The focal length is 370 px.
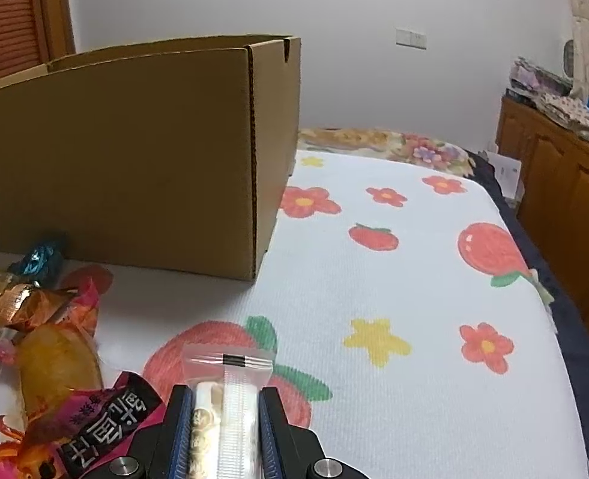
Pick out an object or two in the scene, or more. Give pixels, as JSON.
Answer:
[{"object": "small clear-wrapped white cake", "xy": [227, 439]}]

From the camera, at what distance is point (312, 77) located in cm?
193.9

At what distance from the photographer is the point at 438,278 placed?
221 mm

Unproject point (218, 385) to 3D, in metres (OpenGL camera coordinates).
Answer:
(-0.024, -0.046, -0.109)

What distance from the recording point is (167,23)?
1.78m

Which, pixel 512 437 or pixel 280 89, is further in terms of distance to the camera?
pixel 280 89

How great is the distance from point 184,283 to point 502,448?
0.18 metres

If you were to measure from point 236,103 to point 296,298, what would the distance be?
0.10 m

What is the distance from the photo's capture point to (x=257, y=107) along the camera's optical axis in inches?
6.23

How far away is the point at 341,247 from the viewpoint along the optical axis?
241 mm

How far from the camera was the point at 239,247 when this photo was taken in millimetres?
190

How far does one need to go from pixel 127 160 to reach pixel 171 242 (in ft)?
0.17

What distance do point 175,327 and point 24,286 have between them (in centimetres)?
8.4

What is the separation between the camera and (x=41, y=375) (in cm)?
10.1

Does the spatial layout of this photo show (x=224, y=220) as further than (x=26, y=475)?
Yes

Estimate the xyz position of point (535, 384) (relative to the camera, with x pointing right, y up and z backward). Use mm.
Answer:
(131, -67, -154)

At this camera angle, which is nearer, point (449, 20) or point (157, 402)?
point (157, 402)

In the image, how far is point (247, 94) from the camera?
14.6 cm
